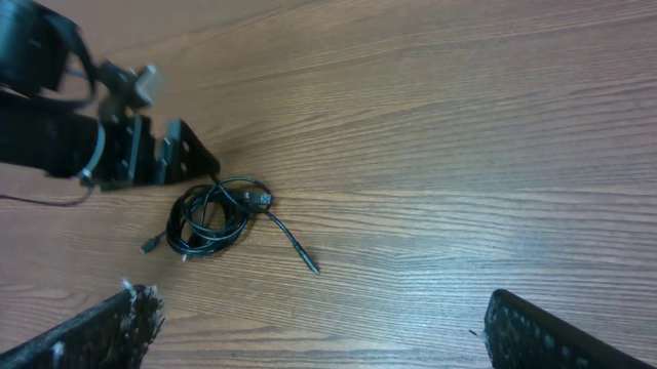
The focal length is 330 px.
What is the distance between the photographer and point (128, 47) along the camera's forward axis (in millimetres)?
772

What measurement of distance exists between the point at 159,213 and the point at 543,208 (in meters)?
0.508

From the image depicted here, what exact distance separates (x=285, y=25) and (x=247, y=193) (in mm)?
332

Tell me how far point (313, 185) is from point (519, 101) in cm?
26.2

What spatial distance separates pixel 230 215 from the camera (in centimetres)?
44.6

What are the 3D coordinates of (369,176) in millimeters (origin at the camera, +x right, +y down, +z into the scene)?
(53, -8, 409)

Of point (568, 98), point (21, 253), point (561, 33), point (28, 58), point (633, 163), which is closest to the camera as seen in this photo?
point (28, 58)

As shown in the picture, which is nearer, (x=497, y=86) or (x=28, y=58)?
(x=28, y=58)

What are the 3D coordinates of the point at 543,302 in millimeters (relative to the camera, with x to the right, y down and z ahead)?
(195, 107, 294)

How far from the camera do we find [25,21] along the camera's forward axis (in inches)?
9.50

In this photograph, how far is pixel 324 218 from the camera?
40.7 cm

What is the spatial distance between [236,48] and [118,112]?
0.345 meters

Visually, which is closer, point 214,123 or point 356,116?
point 356,116

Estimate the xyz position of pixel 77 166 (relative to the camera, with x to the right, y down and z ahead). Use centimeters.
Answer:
(-22.1, -1.5, 29.4)

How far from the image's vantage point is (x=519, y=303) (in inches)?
3.20

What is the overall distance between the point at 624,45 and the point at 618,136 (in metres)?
0.117

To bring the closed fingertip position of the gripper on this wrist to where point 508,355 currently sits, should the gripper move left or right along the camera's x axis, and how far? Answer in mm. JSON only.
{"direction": "right", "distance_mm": 47}

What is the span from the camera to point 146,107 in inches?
13.83

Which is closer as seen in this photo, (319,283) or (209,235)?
(319,283)

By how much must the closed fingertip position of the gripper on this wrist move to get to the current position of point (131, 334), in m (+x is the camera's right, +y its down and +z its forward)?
(-0.047, 0.002, -0.015)

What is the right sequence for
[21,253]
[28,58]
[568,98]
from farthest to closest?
1. [21,253]
2. [568,98]
3. [28,58]

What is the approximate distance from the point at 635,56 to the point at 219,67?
59.6cm

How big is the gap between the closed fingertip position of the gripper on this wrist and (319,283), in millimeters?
292

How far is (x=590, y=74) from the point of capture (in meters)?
0.363

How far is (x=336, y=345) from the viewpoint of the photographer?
0.342 meters

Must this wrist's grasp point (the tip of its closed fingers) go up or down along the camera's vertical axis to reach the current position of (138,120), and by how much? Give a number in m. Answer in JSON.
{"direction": "up", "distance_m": 0.095}

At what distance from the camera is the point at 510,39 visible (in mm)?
417
